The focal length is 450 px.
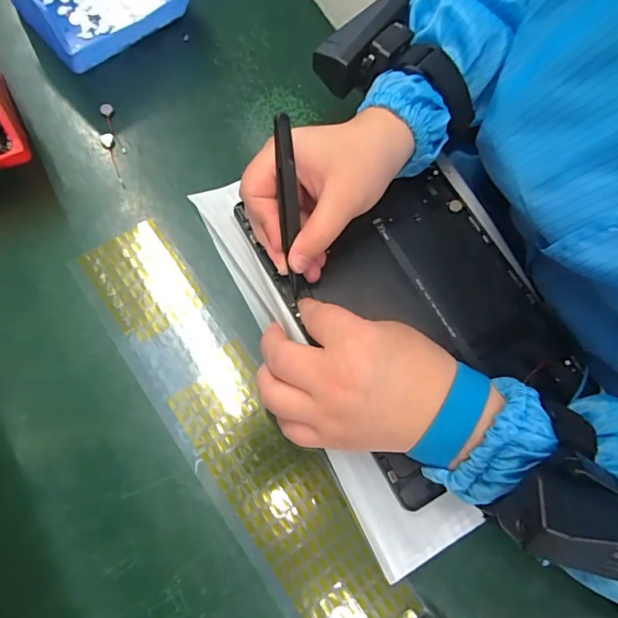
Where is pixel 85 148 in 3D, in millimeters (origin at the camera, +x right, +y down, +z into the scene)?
(-170, -121, 343)

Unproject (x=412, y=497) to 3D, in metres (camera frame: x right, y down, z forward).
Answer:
(0.063, 0.116, 0.276)

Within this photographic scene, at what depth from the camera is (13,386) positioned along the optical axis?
0.280m

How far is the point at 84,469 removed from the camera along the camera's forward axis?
0.880 feet

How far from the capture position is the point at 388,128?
286mm

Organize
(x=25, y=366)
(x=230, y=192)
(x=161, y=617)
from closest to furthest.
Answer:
(x=161, y=617) → (x=25, y=366) → (x=230, y=192)

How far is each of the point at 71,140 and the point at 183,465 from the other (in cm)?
25.8

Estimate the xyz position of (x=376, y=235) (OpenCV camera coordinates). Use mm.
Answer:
(49, -53, 336)

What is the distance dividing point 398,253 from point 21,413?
0.897 ft

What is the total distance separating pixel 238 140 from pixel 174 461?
0.792ft

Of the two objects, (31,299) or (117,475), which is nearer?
(117,475)

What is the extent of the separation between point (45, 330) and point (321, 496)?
21.0cm

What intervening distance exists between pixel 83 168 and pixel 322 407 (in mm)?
256

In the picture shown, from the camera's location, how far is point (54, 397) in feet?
0.921

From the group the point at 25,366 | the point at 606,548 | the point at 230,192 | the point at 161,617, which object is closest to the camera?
the point at 606,548

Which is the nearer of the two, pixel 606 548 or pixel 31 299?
pixel 606 548

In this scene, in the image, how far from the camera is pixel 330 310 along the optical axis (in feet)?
0.853

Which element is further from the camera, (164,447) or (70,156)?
(70,156)

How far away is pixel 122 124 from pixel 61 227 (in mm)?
96

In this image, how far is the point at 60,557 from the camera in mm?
252

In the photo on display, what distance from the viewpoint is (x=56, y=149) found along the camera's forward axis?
34.3 centimetres

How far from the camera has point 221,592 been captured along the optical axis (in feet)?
0.835

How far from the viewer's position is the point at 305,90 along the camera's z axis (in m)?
0.379
